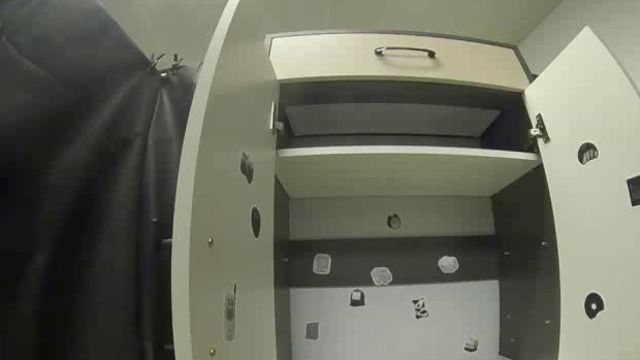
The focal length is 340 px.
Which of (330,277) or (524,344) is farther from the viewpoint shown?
(330,277)

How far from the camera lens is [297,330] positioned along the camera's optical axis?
0.63m

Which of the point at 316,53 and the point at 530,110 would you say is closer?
the point at 530,110

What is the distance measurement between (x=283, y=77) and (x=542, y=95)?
450 millimetres

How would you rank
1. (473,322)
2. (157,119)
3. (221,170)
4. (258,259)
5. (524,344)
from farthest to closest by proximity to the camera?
(157,119) → (473,322) → (524,344) → (258,259) → (221,170)

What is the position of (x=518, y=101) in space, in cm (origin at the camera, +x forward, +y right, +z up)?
(55.0, 37.6, 19.9)

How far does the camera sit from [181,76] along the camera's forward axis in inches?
39.47

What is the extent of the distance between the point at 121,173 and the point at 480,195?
88.9cm

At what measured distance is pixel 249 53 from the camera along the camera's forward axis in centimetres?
38.4

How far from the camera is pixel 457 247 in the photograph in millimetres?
678

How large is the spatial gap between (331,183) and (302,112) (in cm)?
18.6

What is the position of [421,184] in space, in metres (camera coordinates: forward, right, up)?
(0.658, 0.207, -0.004)

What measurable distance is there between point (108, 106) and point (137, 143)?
0.17m

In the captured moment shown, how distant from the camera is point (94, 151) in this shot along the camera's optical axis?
2.135 ft

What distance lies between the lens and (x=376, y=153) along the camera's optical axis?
53.2cm

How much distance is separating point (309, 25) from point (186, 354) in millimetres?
2045

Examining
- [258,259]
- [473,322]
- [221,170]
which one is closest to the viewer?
[221,170]

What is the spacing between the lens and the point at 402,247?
2.247 feet

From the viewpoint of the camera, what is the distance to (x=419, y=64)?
1.867 feet

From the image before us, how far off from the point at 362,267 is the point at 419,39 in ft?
1.84

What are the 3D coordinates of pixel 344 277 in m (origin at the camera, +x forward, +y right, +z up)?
(0.668, 0.051, -0.234)

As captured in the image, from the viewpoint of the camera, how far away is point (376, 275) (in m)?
0.67
